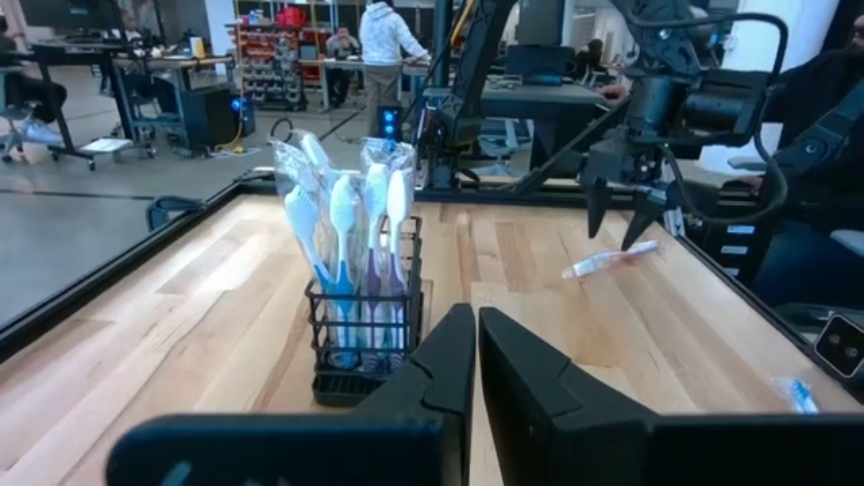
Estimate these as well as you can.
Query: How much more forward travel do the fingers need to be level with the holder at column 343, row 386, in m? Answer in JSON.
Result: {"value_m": 0.184}
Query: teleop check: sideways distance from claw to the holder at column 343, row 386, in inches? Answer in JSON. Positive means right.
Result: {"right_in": -3.2}
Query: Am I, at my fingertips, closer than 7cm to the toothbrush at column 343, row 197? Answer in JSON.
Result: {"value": false}
